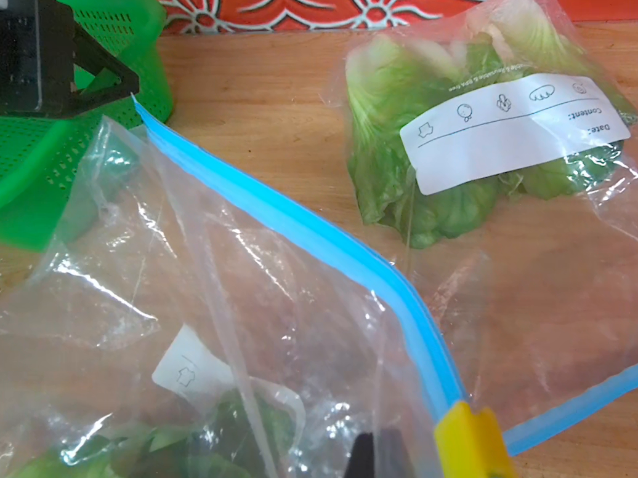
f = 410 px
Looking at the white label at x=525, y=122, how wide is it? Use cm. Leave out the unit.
5.8
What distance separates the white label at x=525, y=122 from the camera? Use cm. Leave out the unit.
27.1
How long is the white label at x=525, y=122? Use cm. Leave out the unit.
14.0
